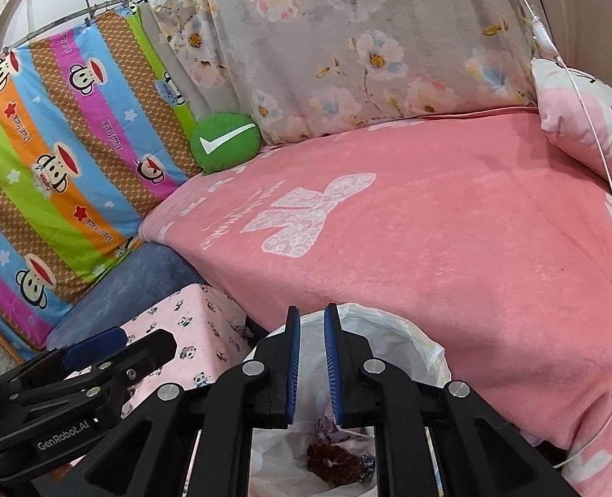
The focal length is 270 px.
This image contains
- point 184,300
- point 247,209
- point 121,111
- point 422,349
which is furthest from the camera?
point 121,111

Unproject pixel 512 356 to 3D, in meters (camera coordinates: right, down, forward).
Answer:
(0.200, 0.105, 0.195)

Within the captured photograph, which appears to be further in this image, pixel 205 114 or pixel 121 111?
pixel 205 114

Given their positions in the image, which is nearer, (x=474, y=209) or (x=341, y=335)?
(x=341, y=335)

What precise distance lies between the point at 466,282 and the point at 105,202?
1234mm

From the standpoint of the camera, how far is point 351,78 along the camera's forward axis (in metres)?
0.766

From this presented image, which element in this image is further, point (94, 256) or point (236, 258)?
point (94, 256)

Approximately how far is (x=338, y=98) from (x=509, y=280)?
850 millimetres

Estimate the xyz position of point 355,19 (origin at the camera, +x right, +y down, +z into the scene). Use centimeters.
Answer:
(14.2, -68.2, 59.3)

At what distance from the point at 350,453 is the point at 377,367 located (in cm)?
36.0

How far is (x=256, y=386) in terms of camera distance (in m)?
0.072

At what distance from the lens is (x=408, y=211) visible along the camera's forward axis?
0.403m

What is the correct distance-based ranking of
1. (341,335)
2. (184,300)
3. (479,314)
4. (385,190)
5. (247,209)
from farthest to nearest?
1. (247,209)
2. (184,300)
3. (385,190)
4. (479,314)
5. (341,335)

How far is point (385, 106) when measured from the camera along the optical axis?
31.11 inches

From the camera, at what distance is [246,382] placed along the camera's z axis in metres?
0.070

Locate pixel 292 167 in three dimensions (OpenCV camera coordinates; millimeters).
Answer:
(-40, -245, 809)

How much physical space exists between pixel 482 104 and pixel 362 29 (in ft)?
1.359

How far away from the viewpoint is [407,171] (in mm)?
502

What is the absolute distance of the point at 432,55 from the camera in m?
0.560

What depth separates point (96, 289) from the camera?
89.5 cm

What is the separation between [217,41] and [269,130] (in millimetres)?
498

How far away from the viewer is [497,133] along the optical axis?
47.7cm

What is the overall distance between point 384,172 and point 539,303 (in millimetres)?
410
